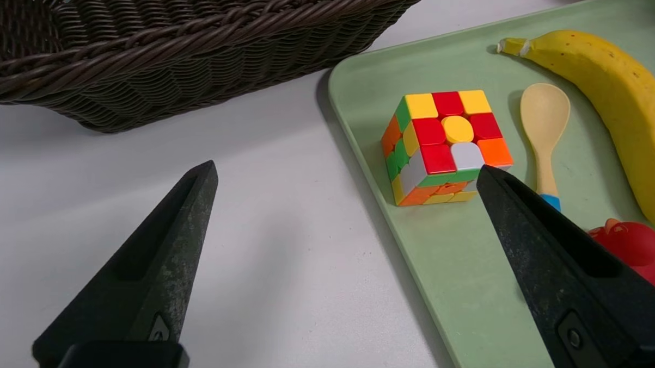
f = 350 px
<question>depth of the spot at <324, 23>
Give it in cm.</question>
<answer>20.5 cm</answer>
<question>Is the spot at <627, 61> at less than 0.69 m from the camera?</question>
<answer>yes</answer>
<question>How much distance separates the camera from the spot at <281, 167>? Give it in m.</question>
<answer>0.252 m</answer>
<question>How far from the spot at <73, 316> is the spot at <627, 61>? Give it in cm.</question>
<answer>37.5 cm</answer>
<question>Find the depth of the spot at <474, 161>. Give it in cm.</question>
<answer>20.3 cm</answer>
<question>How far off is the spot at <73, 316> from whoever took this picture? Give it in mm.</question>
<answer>64 mm</answer>
